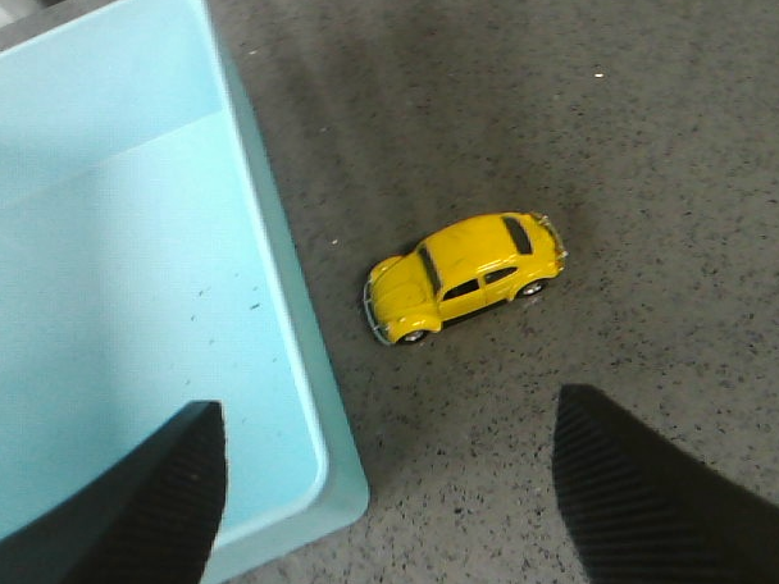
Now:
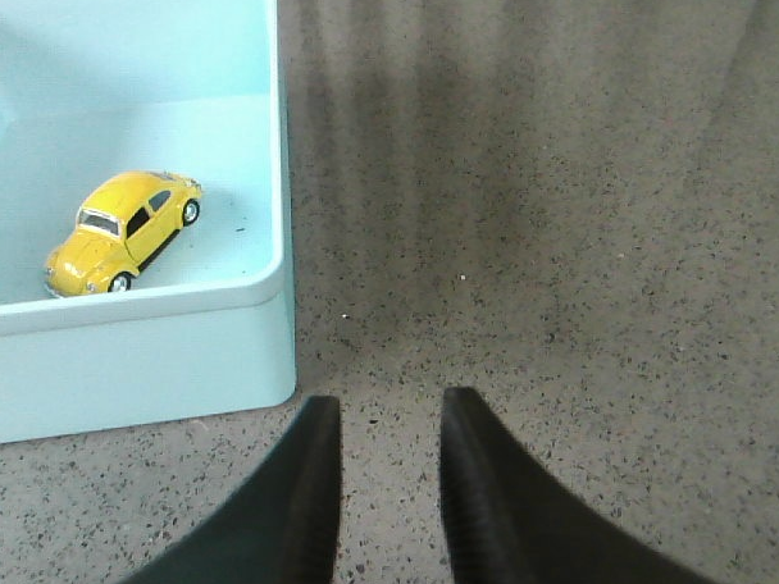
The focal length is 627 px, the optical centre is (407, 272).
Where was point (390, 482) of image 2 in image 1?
[495, 577]
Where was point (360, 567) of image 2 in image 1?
out of view
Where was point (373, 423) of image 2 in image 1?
[459, 512]
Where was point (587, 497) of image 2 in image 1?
hidden
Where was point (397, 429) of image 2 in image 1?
[485, 514]
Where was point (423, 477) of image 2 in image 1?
[526, 563]
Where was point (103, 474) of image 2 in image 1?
out of view
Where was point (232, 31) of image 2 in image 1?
[167, 58]
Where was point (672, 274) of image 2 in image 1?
[732, 240]
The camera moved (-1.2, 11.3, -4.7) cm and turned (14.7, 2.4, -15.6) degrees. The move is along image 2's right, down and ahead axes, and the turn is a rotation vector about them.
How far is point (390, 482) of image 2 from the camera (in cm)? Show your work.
In image 1: (495, 577)
Lens distortion: small
With the camera's turn undone = (495, 577) rotated by (-14.7, -2.4, 15.6) degrees = (357, 819)
Disparity in y = 819 - 482 = 337 px
Pixels from centre = 819 - 272 = 547 px
Depth = (focal length * move down - pixels from centre * move ahead) / disparity = (627 * 11.3 - 547 * (-4.7)) / 337 = (7085.1 - (-2570.9)) / 337 = 9656 / 337 = 28.7 cm
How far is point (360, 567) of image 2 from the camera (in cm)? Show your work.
In image 1: out of view, so can't triangulate
Estimated depth ~ 26.7 cm
